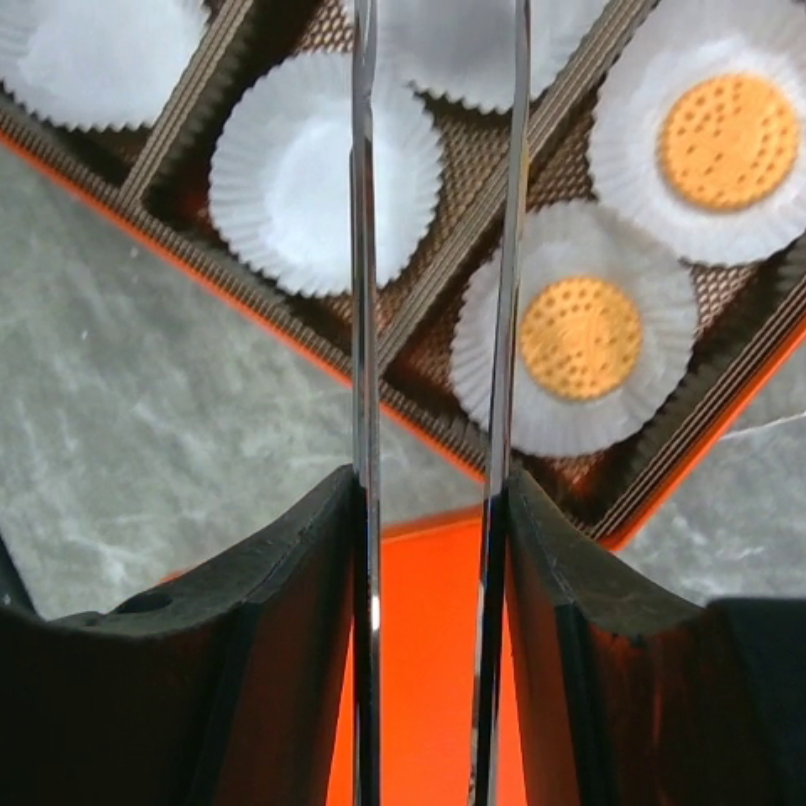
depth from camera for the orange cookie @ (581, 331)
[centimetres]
about 25.7cm
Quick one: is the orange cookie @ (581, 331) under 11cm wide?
yes
